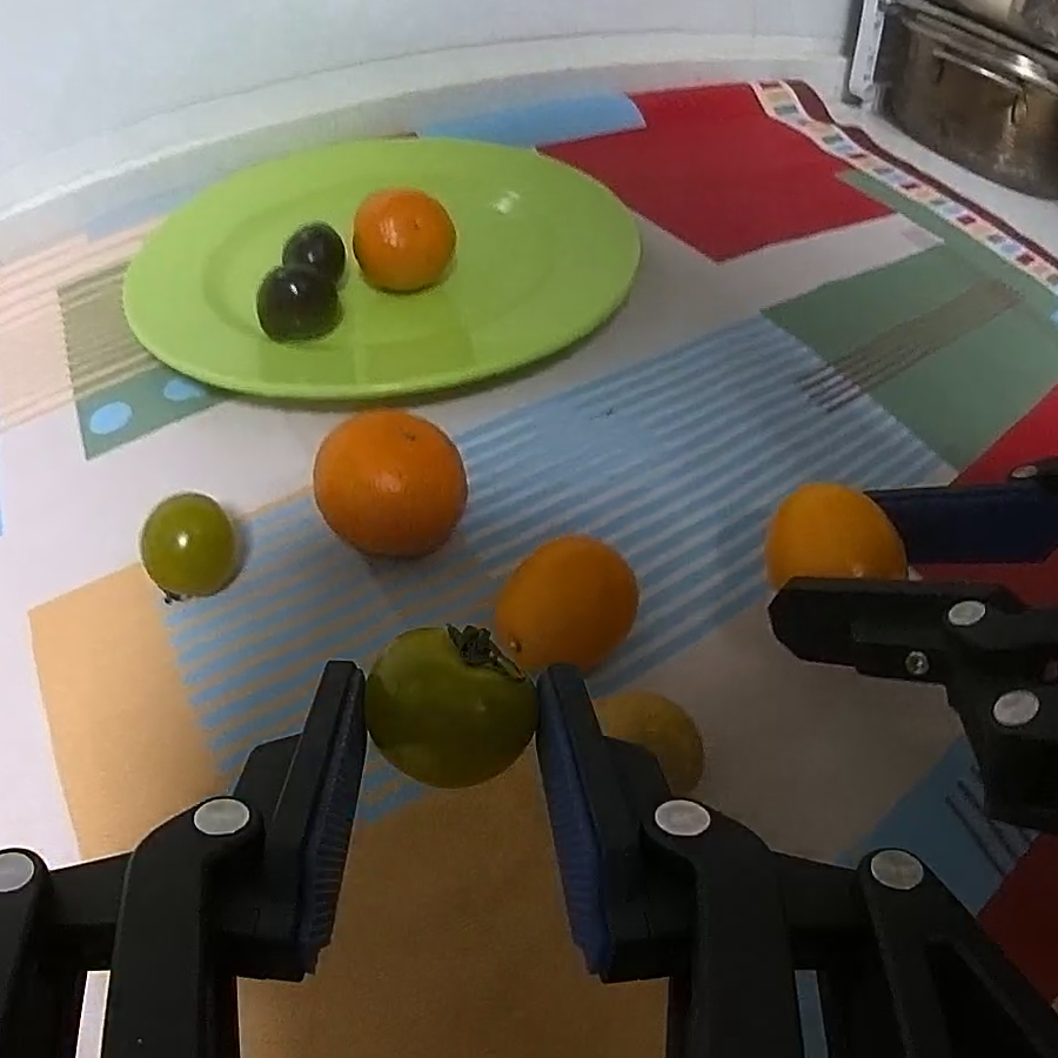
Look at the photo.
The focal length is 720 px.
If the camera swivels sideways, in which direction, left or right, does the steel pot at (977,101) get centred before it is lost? Right
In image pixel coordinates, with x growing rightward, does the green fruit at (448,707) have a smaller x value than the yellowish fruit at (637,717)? Yes
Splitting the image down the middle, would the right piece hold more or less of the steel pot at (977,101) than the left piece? More
